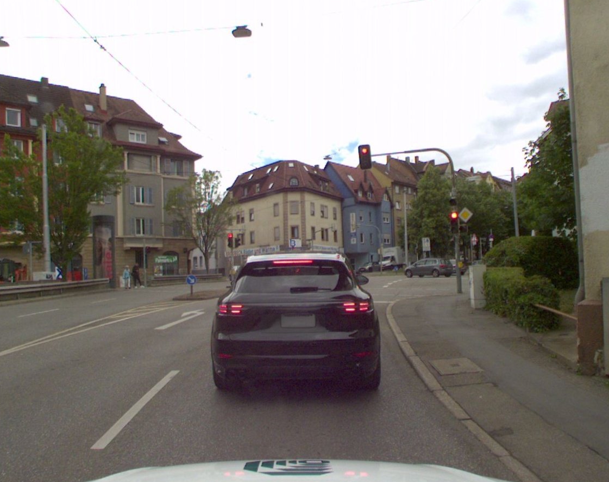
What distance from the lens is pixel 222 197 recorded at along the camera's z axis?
49.8 metres

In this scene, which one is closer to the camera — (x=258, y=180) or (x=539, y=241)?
(x=539, y=241)

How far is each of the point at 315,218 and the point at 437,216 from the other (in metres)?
16.5

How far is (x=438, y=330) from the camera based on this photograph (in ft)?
32.1

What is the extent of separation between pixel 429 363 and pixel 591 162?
10.5 ft

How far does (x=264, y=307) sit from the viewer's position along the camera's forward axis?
5.62 m

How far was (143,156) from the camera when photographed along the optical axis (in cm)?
5455

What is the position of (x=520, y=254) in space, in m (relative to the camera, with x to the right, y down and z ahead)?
(6.27, 0.42, 15.80)

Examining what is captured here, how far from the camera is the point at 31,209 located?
2845 cm

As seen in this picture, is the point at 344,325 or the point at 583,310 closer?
the point at 344,325

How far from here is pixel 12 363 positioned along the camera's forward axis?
26.1ft

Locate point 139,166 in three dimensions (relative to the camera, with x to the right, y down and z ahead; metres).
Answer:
(-17.28, -7.58, 54.24)

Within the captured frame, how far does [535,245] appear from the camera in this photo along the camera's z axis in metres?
16.2

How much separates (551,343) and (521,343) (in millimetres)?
670

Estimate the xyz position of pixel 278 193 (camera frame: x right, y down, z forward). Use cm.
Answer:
(-370, -619, 7047)

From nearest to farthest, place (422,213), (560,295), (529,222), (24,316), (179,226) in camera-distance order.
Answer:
(560,295) < (24,316) < (529,222) < (179,226) < (422,213)

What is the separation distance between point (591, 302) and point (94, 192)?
27.9m

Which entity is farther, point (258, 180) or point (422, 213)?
point (258, 180)

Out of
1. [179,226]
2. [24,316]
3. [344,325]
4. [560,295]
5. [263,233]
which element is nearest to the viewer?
[344,325]

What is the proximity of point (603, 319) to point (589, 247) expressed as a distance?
86 cm

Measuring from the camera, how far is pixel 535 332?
8.57 m

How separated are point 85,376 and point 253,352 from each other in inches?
109

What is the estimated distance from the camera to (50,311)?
57.4ft
